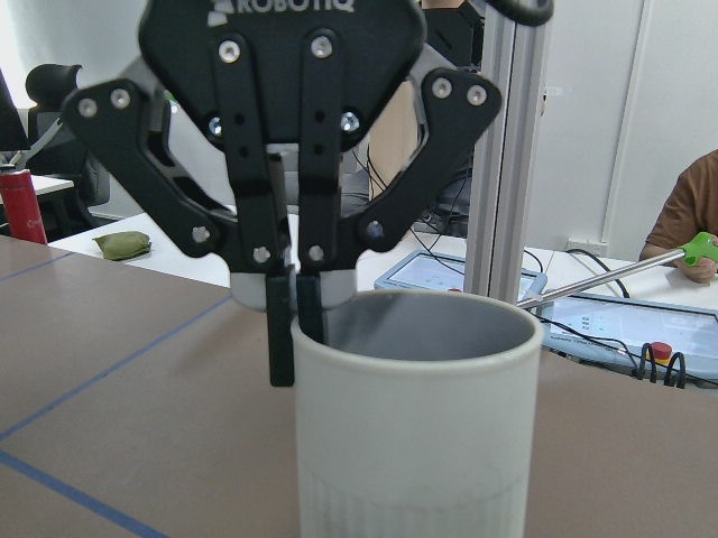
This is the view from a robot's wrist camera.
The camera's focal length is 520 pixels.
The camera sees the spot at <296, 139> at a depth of 15.7 cm.
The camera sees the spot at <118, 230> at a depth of 143.9 cm.
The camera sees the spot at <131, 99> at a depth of 15.3 cm.
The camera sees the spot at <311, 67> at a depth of 14.6 cm.
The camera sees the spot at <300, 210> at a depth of 16.0 cm.
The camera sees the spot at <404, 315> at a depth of 22.2 cm.
